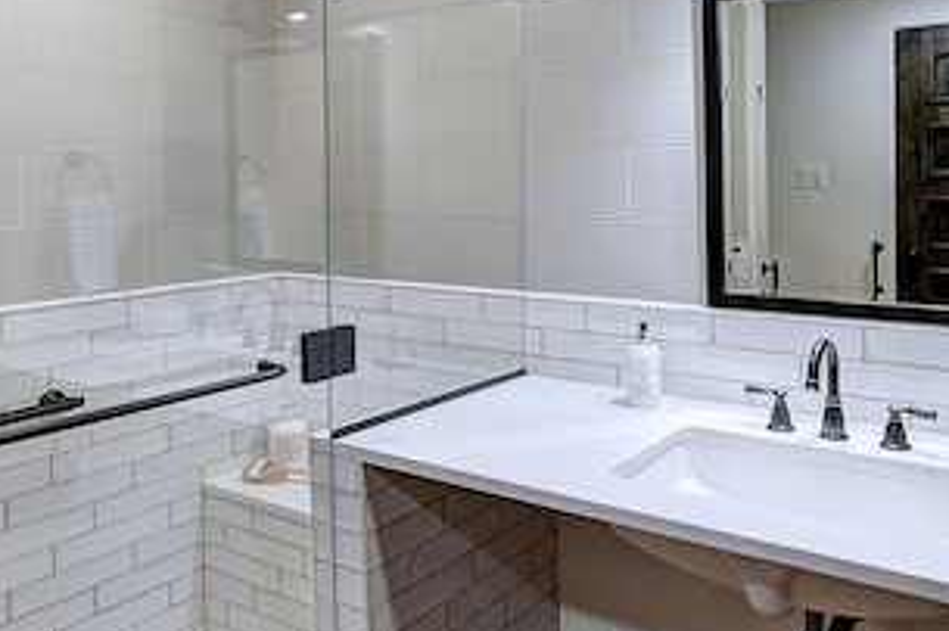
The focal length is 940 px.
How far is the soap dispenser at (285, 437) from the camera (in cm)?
255.9
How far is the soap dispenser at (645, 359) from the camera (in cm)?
207.6
